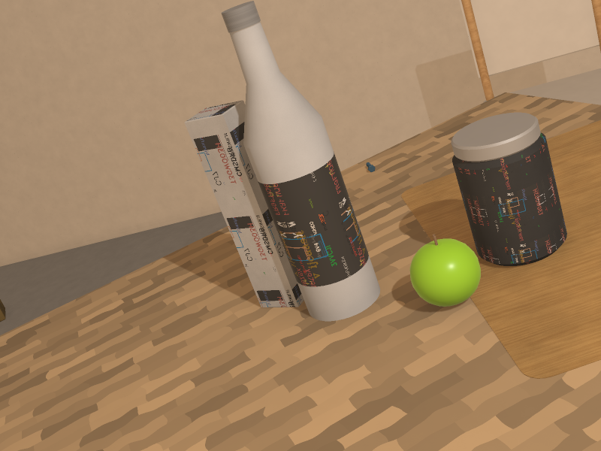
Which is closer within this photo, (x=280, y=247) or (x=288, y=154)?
(x=288, y=154)

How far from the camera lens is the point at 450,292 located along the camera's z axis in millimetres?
637

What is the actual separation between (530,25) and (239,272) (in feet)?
6.01

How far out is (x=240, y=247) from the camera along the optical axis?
0.76 m

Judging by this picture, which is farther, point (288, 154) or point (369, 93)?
point (369, 93)

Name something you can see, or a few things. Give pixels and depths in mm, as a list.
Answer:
- bottle (300, 180): 654 mm
- box (243, 203): 724 mm

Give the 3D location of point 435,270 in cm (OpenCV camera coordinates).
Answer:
(11.6, 3.9, 63.7)

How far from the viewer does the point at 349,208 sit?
2.270 ft

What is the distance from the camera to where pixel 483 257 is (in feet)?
2.32

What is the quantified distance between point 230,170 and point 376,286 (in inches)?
7.19

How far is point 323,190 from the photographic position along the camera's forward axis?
66.4cm

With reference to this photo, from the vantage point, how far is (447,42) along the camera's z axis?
3.23 m

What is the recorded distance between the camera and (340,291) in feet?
2.29

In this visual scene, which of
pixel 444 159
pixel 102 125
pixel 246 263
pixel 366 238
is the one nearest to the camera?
pixel 246 263

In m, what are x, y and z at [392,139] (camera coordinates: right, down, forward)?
(0.434, -0.406, 3.480)

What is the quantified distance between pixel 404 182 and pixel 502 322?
38.1 cm

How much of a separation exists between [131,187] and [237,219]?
3.24 m

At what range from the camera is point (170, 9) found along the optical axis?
3.40m
